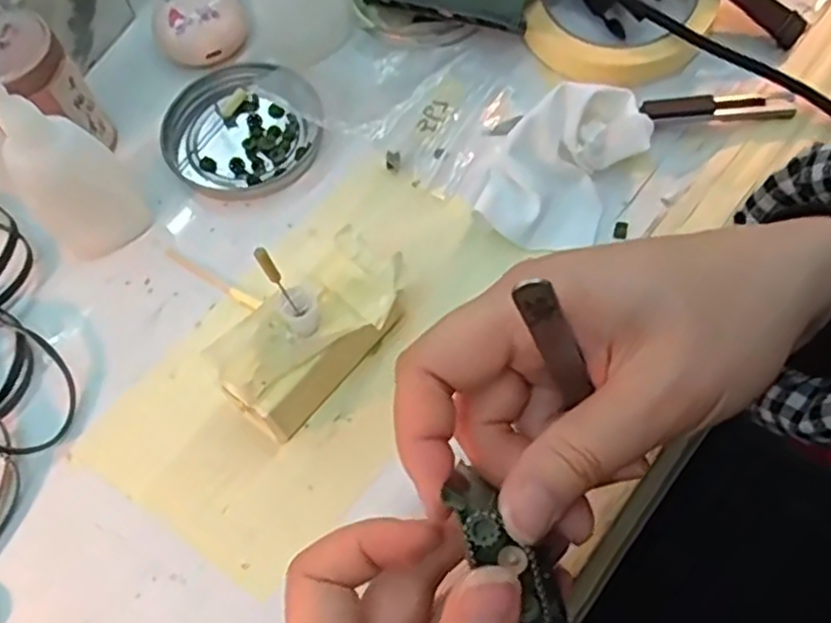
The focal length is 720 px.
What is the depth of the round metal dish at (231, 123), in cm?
36.2
